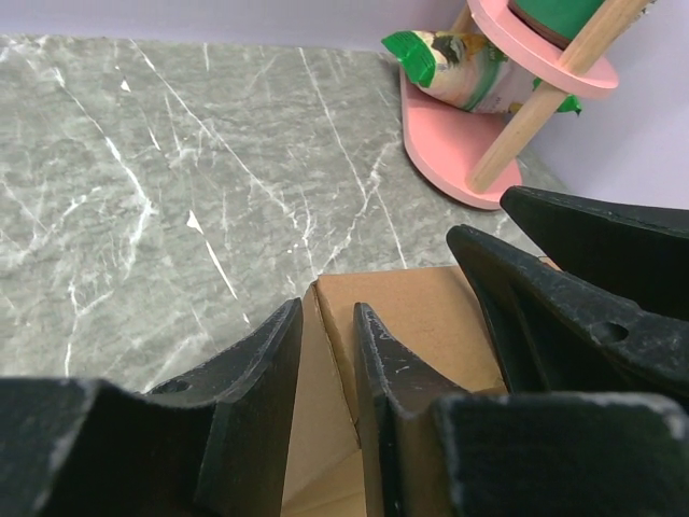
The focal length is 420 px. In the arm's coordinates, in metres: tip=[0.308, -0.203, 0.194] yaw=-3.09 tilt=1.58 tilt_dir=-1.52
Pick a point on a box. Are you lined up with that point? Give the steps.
Box: at (429, 309)
Spot straight below the gripper: (322, 316)
Gap right in the image ≈ 0.043 m
Gap up in the image ≈ 0.011 m
Image right, in the arm's axes = (cos(yaw), sin(yaw)) = (cos(-3.09), sin(-3.09)) = (-0.999, -0.052)
Image up, in the arm's axes = (-sin(yaw), cos(yaw)) = (0.052, -0.999)
Move = gap right · image right + gap up · image up = 0.043 · (-0.999, -0.052) + 0.011 · (0.052, -0.999) = (-0.042, -0.013) m
New position = tip + move = (0.308, -0.203) + (-0.042, -0.013) = (0.266, -0.216) m
Distance to move = √((-0.042)² + (-0.013)²) = 0.044 m
Lined up (within 0.02 m)? 0.044 ≥ 0.02, so no
